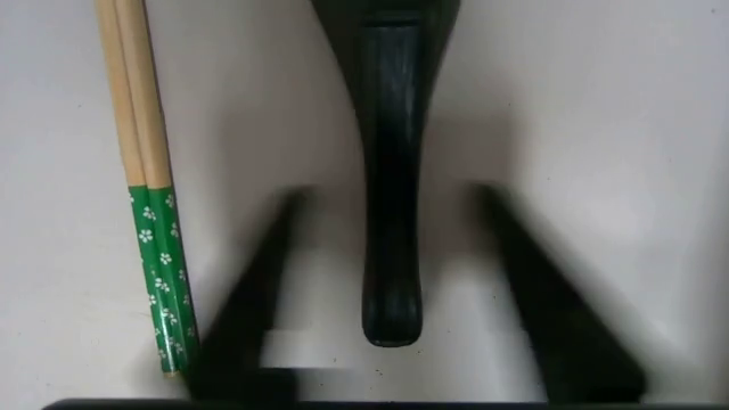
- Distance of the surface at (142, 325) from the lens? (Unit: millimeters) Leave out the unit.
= 160
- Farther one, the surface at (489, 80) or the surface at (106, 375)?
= surface at (106, 375)
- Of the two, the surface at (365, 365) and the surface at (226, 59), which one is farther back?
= surface at (365, 365)
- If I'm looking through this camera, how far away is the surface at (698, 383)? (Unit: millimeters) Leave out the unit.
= 154
